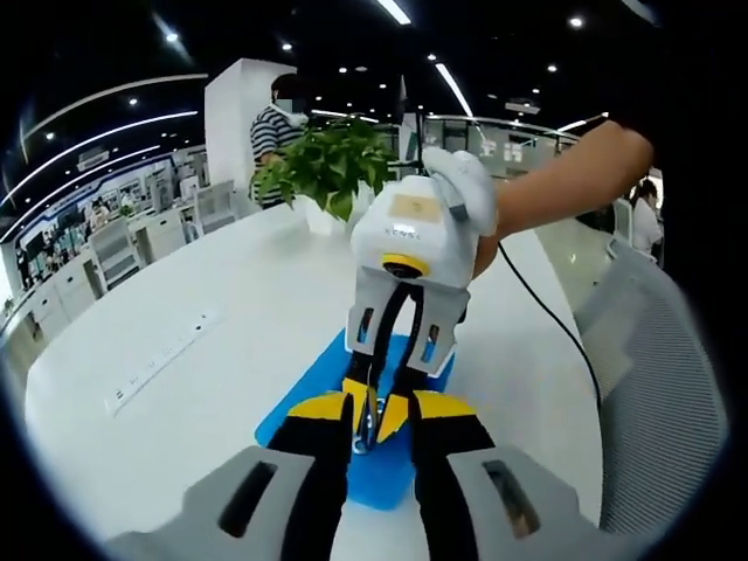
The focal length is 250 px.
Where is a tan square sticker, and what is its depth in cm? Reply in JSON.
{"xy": [424, 209], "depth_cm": 11.8}
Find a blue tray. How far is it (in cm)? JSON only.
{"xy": [380, 473], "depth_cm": 16.6}
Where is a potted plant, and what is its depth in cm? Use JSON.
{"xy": [329, 170], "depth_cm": 53.8}
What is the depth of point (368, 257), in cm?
13.7
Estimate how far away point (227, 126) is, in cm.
228.3
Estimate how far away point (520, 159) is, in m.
4.636
